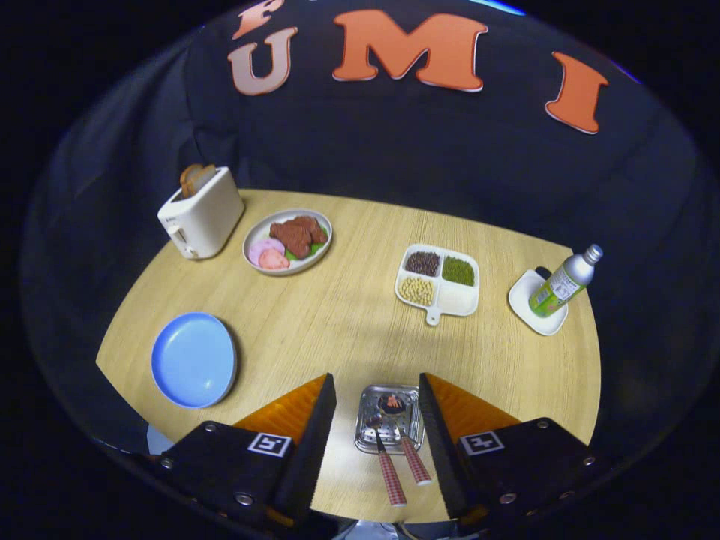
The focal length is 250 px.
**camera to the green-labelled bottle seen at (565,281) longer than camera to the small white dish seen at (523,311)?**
No.

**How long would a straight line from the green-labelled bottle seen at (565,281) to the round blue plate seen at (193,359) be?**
644 mm.

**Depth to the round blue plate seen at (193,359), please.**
341 mm.

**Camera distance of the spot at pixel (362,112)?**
497 mm.

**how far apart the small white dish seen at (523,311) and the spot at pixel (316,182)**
714 mm.

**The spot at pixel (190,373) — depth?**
321 mm.

